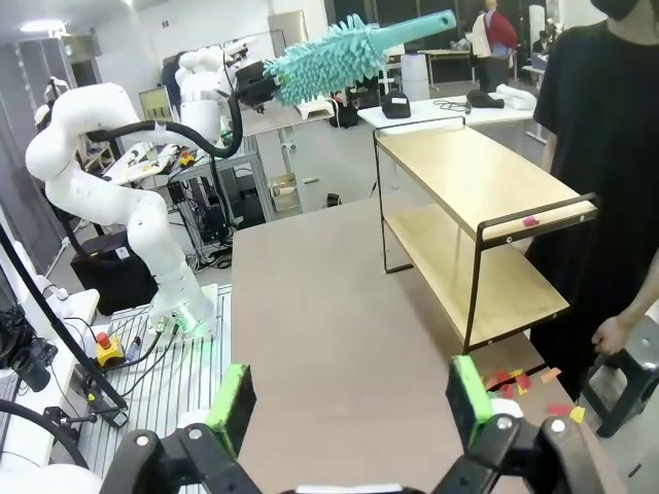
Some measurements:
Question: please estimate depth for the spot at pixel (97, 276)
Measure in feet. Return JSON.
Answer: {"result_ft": 7.1}

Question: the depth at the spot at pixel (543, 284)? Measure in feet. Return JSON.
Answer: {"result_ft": 1.7}

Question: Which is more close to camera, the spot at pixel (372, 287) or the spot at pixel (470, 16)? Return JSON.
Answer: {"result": "spot at pixel (372, 287)"}

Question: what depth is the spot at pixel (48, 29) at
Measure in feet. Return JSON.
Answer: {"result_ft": 10.6}

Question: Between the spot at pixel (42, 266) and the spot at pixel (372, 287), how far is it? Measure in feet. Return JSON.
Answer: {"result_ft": 12.2}

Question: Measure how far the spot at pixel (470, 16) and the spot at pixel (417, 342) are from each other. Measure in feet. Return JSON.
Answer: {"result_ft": 19.5}

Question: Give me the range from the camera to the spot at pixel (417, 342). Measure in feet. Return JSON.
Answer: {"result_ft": 2.3}

